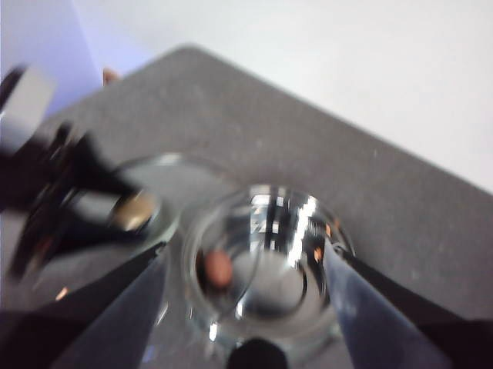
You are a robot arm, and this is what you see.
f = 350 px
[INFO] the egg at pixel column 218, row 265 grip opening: 39 mm
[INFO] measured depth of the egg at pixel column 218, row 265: 496 mm
